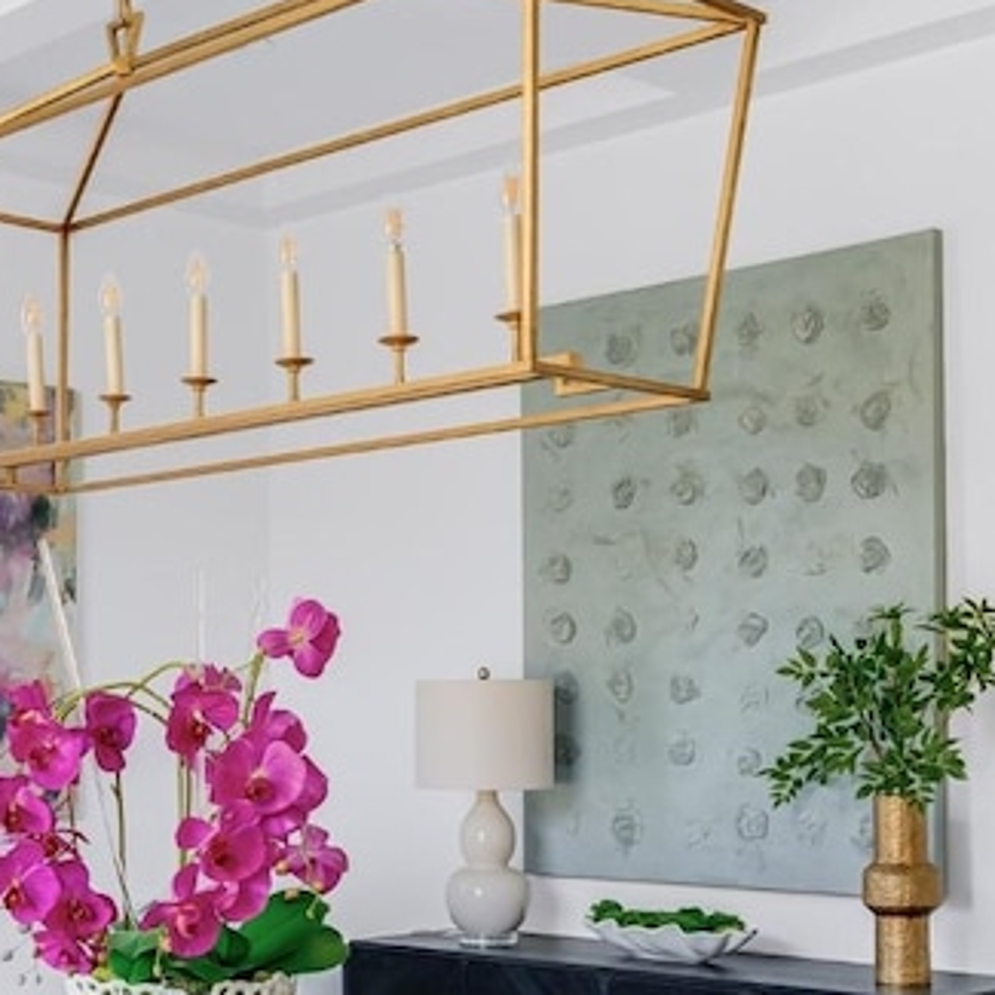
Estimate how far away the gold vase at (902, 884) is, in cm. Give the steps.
Opposite edges: (902, 798), (902, 994)
Physical size ≈ 40.7 cm
Size in pixels = 994 − 798 = 196 px
Focal length ≈ 2100 px
Depth = focal length × physical size / size in pixels = 2100 × 40.7 / 196 = 436.1 cm
